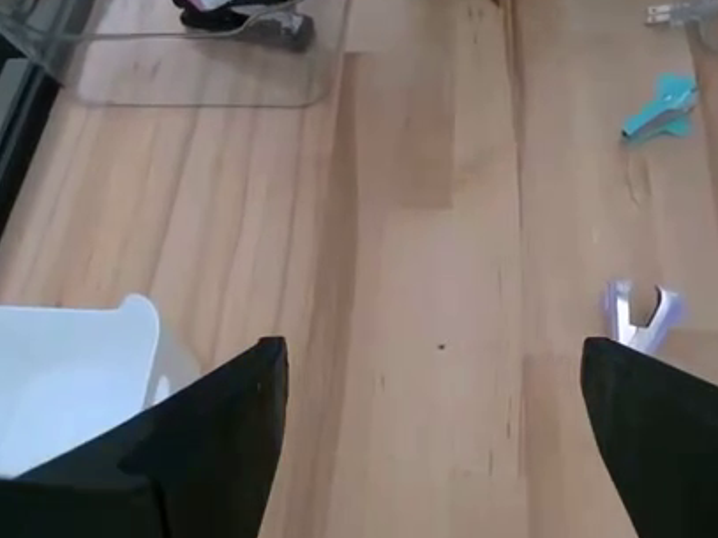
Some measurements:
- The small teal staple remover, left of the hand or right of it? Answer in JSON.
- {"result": "right"}
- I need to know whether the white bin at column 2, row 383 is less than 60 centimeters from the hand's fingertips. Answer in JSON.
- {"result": true}
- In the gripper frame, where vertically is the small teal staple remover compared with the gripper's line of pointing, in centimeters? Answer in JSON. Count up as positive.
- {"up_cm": 2.0}
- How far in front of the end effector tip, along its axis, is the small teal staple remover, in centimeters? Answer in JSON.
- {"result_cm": 31.6}
